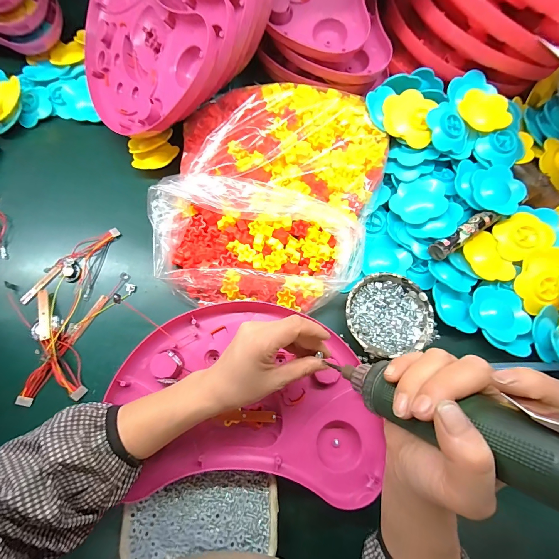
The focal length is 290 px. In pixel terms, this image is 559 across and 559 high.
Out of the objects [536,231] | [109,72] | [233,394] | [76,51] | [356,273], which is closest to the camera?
[233,394]

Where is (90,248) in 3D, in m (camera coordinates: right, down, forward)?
(-0.299, -0.049, 0.455)

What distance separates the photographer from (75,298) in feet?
1.400

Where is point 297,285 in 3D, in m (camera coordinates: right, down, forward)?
(0.025, 0.009, 0.415)

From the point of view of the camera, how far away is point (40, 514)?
228 mm

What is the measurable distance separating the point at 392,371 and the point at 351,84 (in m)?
0.477

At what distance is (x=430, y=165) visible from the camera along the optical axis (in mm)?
469

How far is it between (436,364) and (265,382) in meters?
0.152

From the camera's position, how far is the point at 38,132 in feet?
1.740

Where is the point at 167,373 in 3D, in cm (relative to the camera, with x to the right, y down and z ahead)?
(-14.1, 11.8, 36.3)

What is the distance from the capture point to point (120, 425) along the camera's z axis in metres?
0.272

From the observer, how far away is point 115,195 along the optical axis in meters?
0.497

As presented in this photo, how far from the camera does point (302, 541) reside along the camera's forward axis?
0.353 m

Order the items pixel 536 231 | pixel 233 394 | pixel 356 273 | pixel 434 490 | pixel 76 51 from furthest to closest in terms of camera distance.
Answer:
pixel 76 51
pixel 536 231
pixel 356 273
pixel 233 394
pixel 434 490

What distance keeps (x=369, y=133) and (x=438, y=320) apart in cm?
30.7

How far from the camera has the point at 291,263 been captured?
434 mm

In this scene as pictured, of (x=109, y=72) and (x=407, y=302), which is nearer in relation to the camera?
(x=407, y=302)

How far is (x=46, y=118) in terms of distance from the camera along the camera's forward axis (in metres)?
0.534

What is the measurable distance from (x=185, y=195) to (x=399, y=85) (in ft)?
1.266

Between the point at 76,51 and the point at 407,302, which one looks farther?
the point at 76,51

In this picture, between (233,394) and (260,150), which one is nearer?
(233,394)

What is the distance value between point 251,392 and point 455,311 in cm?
33.2

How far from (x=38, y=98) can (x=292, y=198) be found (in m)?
0.518
